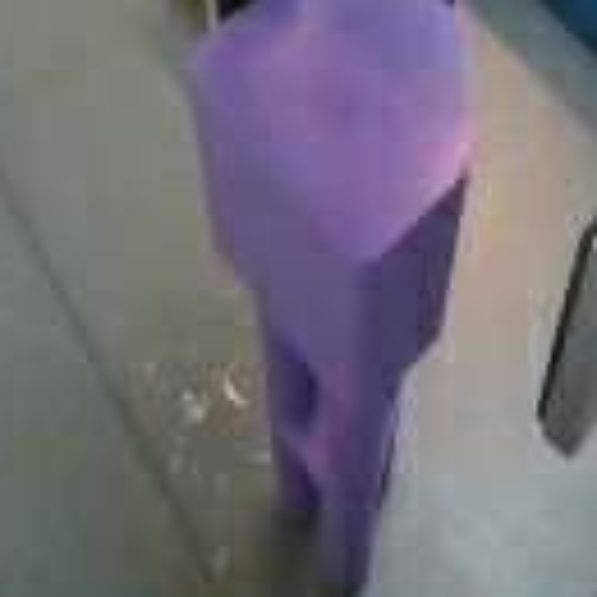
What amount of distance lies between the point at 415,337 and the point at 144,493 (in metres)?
0.133

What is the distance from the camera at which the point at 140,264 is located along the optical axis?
312 mm

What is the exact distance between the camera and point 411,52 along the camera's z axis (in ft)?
0.454

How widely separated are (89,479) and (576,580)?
168mm

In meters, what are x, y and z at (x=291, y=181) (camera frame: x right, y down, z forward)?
(-0.001, -0.015, 0.127)

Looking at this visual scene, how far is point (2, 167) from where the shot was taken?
0.340m

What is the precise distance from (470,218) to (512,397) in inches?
2.77

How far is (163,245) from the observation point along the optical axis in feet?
1.036

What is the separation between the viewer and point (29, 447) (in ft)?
0.754

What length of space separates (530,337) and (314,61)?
0.592ft

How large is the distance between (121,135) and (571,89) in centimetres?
21.9

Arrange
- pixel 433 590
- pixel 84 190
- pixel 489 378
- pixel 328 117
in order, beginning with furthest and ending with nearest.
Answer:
1. pixel 84 190
2. pixel 489 378
3. pixel 433 590
4. pixel 328 117

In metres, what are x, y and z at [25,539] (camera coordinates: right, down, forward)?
(-0.077, 0.051, 0.206)

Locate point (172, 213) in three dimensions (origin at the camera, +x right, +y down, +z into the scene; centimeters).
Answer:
(-5.5, -2.8, 32.3)

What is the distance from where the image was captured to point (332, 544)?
0.220 m

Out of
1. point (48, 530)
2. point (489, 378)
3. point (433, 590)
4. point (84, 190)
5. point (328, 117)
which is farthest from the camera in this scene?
point (84, 190)

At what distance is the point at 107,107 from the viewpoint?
355 millimetres

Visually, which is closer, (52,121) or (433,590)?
(433,590)

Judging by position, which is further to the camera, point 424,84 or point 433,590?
point 433,590

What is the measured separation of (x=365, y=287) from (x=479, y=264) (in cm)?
19.5

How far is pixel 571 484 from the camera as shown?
25.7 centimetres

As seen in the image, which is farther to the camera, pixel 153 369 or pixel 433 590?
pixel 153 369

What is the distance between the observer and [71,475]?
23.2cm
